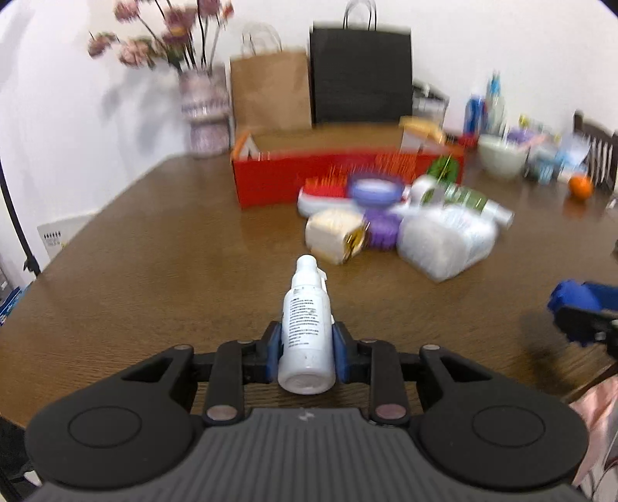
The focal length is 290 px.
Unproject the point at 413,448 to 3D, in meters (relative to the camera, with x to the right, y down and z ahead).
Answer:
(0.021, 0.039, 0.046)

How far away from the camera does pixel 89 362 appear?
16.8 cm

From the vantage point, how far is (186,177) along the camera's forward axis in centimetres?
53.3

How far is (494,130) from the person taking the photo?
2.307 ft

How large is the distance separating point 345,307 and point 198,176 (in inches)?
17.52

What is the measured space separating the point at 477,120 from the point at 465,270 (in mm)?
740

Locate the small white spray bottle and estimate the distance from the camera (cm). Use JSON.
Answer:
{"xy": [307, 328], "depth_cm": 13.4}

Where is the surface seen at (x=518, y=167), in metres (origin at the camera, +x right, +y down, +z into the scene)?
(0.446, -0.191, 0.467)

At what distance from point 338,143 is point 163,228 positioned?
38.6cm

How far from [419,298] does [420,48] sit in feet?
2.672

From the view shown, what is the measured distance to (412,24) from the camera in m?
0.598

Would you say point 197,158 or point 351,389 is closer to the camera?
point 351,389

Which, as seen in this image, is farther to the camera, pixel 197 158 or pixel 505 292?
pixel 197 158

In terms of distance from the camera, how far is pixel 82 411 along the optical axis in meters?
0.046

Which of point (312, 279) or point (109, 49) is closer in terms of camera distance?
point (312, 279)

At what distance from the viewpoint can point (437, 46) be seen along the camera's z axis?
634 millimetres

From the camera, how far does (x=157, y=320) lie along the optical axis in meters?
0.210

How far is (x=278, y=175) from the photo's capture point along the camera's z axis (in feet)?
1.168
